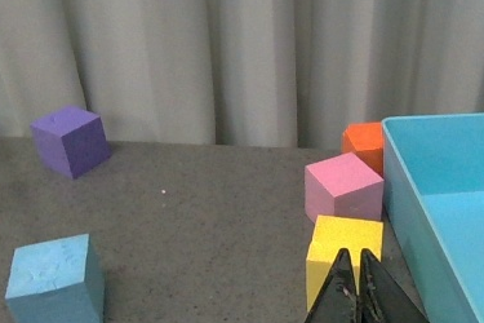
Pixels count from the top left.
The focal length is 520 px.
Would the purple cube @ 70,137 go between two walls 10 cm apart?
A) Yes
B) No
Answer: A) Yes
At what distance from the camera does the purple cube @ 70,137 appear?
A) 107 cm
B) 60 cm
Answer: B) 60 cm
